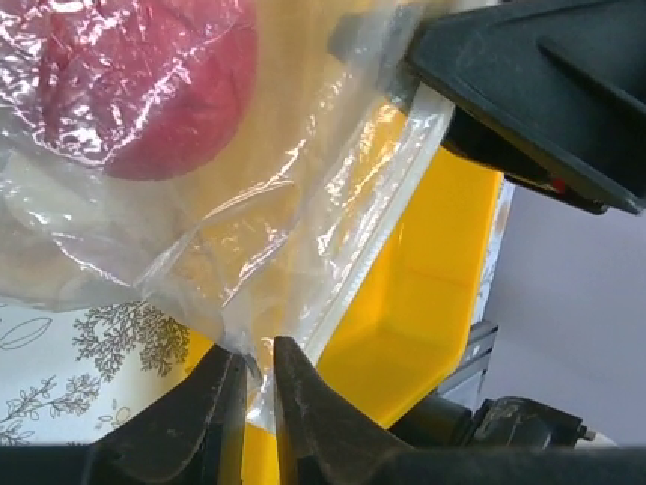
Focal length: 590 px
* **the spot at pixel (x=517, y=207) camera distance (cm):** 73.4
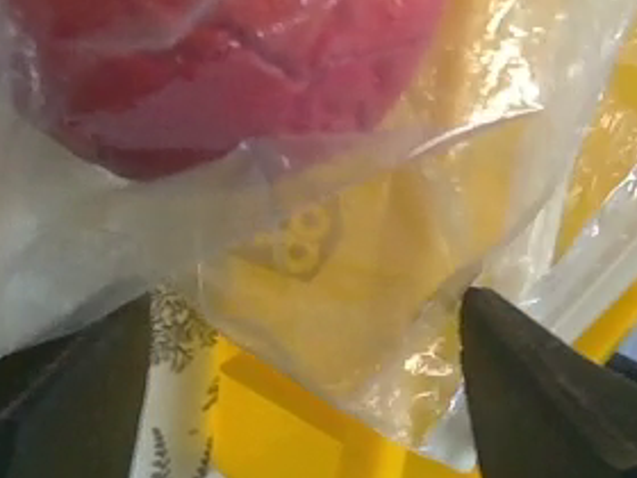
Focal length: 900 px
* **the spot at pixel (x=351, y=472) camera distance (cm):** 20.3
